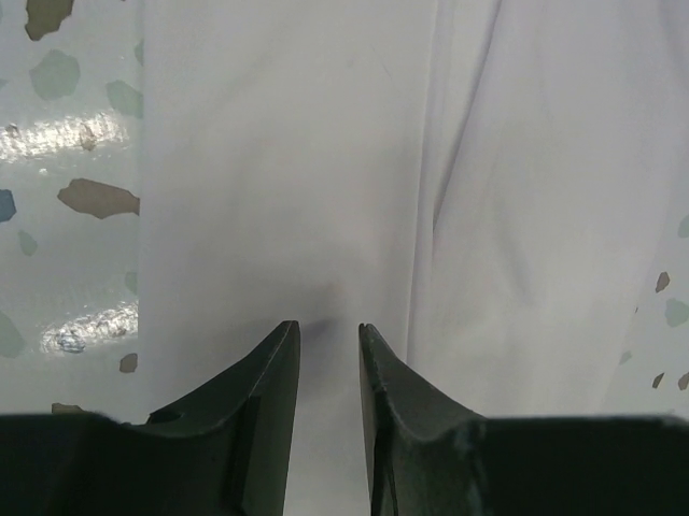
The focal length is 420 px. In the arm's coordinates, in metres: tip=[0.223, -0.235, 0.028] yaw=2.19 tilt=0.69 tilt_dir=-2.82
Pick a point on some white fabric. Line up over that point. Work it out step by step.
White fabric: at (324, 192)
Spot straight below the gripper: (317, 312)
Gap right in the picture ~ 0.003 m
Gap up in the picture ~ 0.047 m
Picture right, in the arm's axes = (cos(yaw), sin(yaw)) = (cos(2.19), sin(2.19)) = (-0.580, 0.814)
Picture up, in the arm's axes = (-sin(yaw), cos(yaw)) = (-0.814, -0.580)
Move = gap right * picture right + gap up * picture up = 0.003 * (-0.580, 0.814) + 0.047 * (-0.814, -0.580) = (-0.040, -0.025) m
Goal = tip + move = (0.223, -0.235) + (-0.040, -0.025) = (0.183, -0.260) m
Distance to move = sqrt((-0.040)**2 + (-0.025)**2) = 0.047 m
Already lined up (within 0.02 m)? 0.047 >= 0.02, so no
